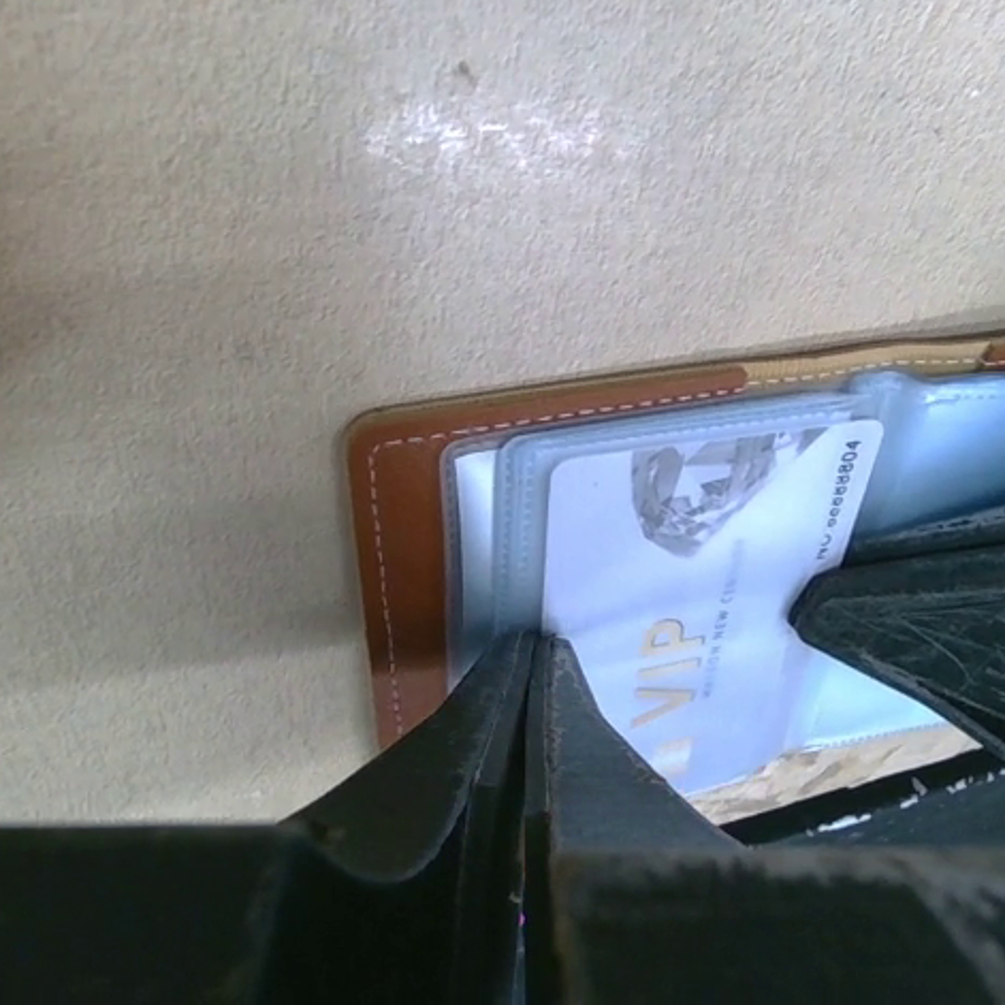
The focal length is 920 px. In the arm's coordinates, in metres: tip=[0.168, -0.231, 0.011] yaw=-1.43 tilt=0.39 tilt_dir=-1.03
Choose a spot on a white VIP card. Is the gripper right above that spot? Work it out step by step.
White VIP card: pixel (686, 600)
Where the gripper would land: (513, 612)
Error right in the picture ≈ 0.028 m
Error up in the picture ≈ 0.002 m
Picture right, in the arm's axes = (cos(yaw), sin(yaw)) = (cos(-1.43), sin(-1.43)) = (0.140, -0.990)
Picture up, in the arm's axes = (-sin(yaw), cos(yaw)) = (0.990, 0.140)
Move = error right × picture right + error up × picture up = 0.028 × (0.140, -0.990) + 0.002 × (0.990, 0.140) = (0.006, -0.027) m
Target = tip + move = (0.168, -0.231) + (0.006, -0.027) = (0.174, -0.258) m
Length of the move = √(0.006² + (-0.027)²) = 0.028 m
Lined up (within 0.02 m)? 0.028 ≥ 0.02, so no
